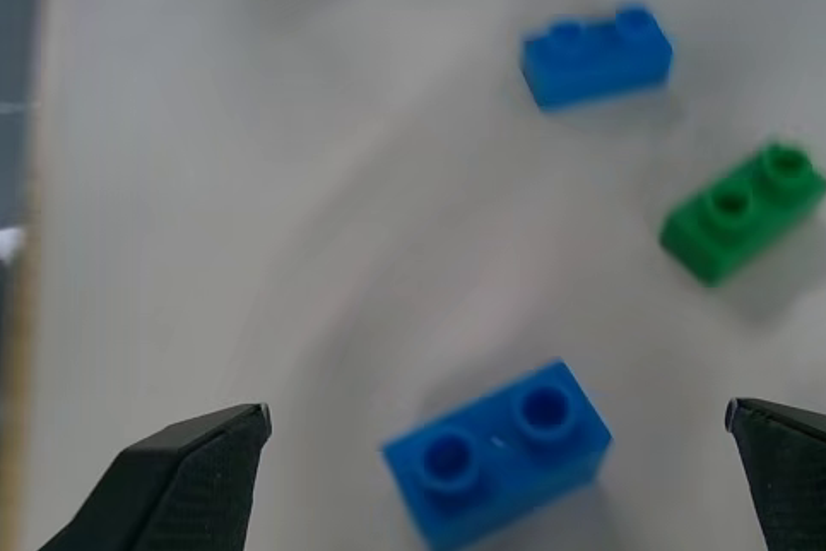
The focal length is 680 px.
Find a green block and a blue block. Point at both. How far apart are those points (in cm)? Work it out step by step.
Green block: at (731, 219), depth ≈ 14.9 cm
Blue block: at (472, 471), depth ≈ 11.2 cm
Difference in the image plane ≈ 7.6 cm
Depth difference = 14.9 − 11.2 = 3.7 cm
Distance = √(difference in the image plane² + depth difference²) = √(7.6² + 3.7²) = 8.5 cm
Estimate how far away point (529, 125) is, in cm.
18.1
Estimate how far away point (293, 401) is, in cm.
14.5
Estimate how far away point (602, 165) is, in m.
0.172
